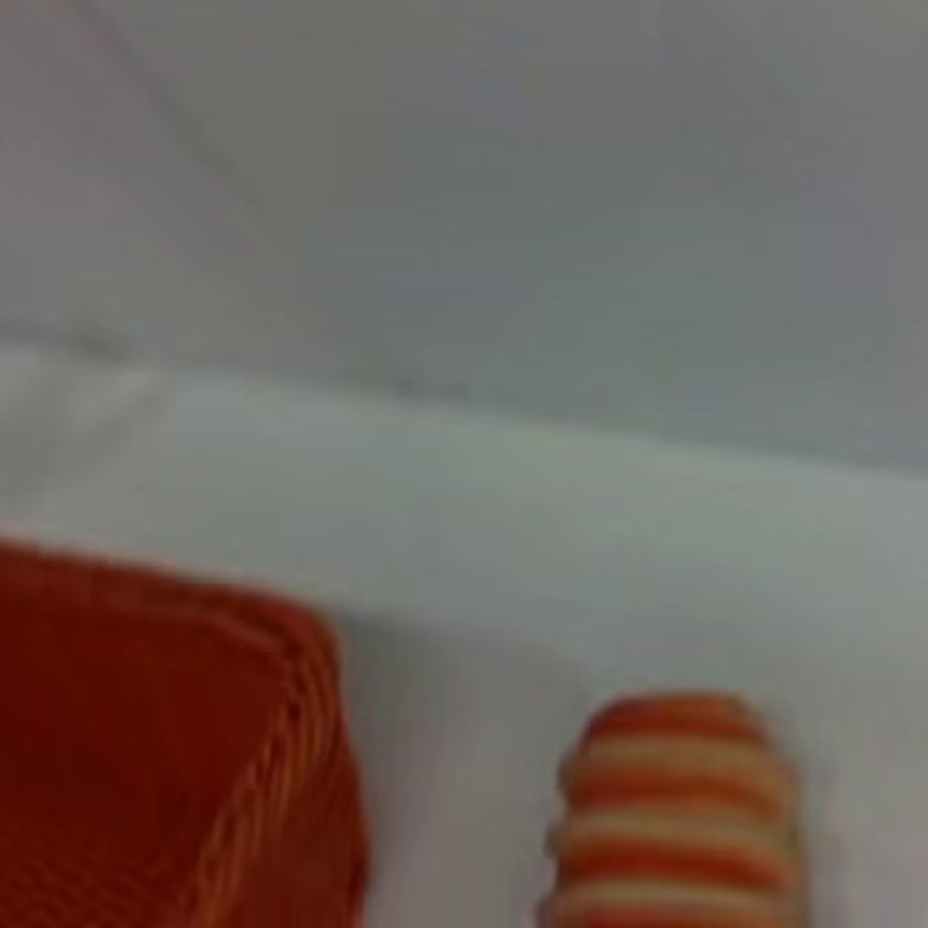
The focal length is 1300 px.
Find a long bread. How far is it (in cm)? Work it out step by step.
Pixel: (675, 810)
Endpoints: (563, 809), (799, 809)
Size in the image = 799 - 563 = 236 px
Physical size ~ 6.2 cm
Depth = focal length * physical size / size in the image = 1300 * 6.2 / 236 = 34.2 cm
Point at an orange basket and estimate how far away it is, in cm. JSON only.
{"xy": [91, 737], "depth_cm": 43.3}
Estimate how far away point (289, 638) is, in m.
0.335
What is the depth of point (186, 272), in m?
0.518
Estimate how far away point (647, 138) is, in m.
0.368
